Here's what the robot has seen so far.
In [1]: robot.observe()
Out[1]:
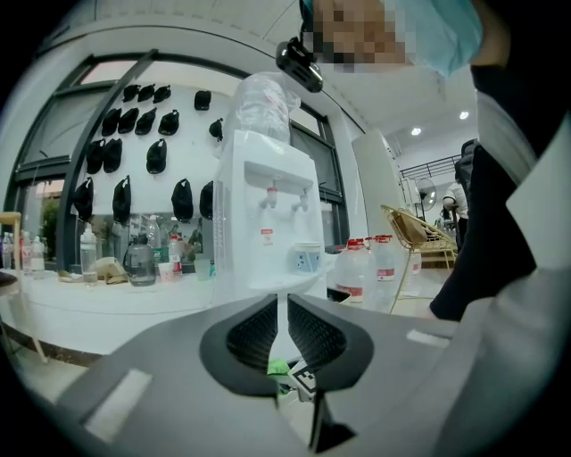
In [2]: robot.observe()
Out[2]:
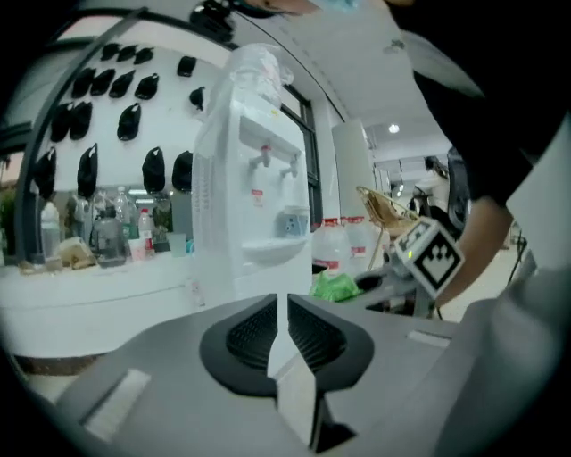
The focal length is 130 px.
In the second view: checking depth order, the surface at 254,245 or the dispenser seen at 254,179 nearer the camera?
surface at 254,245
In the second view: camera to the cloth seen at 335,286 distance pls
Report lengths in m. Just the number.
0.185
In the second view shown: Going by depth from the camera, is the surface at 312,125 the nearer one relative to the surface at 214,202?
no
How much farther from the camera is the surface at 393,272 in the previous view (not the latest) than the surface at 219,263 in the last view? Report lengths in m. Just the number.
0.588
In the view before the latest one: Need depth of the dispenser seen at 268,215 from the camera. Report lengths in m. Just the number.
0.351
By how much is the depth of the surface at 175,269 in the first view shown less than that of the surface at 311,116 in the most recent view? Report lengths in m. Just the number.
1.221
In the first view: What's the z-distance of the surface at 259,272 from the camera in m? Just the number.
0.312
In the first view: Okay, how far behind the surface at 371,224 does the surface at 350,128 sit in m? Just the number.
0.320
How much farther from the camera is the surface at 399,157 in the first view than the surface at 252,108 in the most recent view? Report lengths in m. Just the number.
3.513
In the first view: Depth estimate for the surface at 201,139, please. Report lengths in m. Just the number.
0.812
